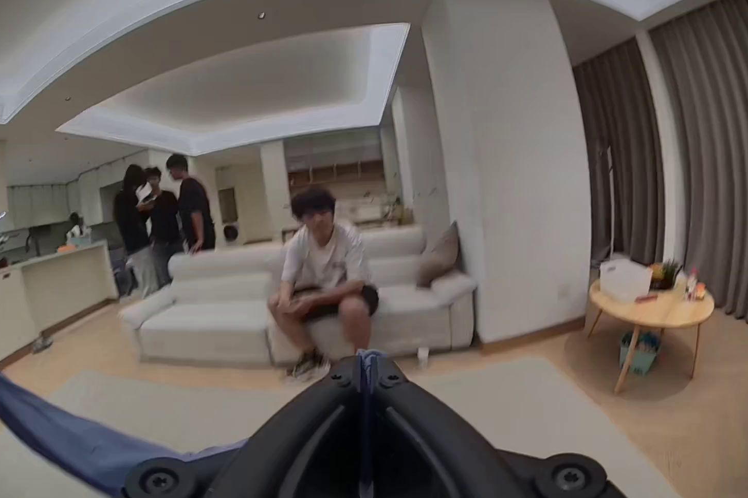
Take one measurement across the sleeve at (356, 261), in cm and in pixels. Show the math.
True size ≈ 27.1 cm
Opposite edges: (355, 230), (358, 280)
Size in pixels = √((358 - 355)² + (280 - 230)²) = 50 px
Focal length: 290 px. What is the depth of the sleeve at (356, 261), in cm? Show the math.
Distance = focal length · true size / size in pixels = 290 · 27.1 / 50 = 157.2 cm
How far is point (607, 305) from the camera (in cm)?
111.5
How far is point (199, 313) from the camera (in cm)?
202.5
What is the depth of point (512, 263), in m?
1.550
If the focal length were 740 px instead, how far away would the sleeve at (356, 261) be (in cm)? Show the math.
Distance = focal length · true size / size in pixels = 740 · 27.1 / 50 = 401.1 cm
